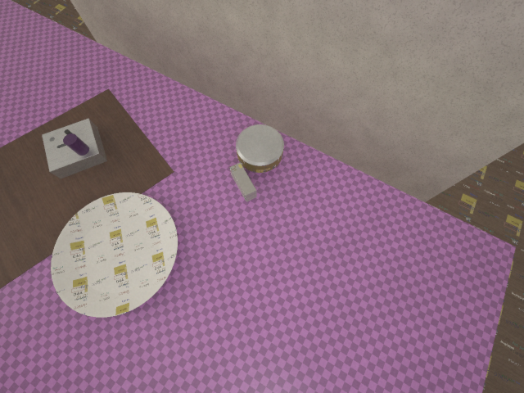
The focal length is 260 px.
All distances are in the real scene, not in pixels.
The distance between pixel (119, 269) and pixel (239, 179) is 0.234 metres.
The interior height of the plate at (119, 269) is 0.011 metres.
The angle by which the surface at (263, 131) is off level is 0°.
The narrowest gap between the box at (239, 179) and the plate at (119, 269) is 0.121 metres.
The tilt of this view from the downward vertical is 22°.
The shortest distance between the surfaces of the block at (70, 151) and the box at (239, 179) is 0.231 metres.
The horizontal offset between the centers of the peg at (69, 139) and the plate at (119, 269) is 0.191 metres.
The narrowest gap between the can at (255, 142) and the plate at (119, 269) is 0.150 metres.
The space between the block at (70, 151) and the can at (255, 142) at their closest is 0.238 metres.
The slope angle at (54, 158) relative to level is 0°.
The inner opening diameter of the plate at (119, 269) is 0.190 metres.
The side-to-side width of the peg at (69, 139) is 0.022 metres.
